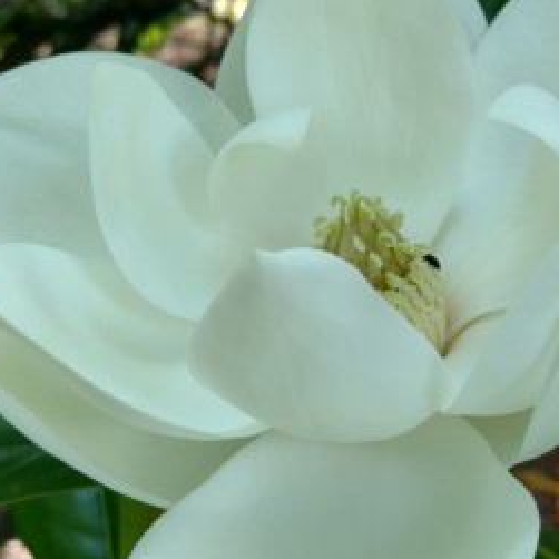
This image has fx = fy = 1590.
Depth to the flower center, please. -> roughly 0.425m
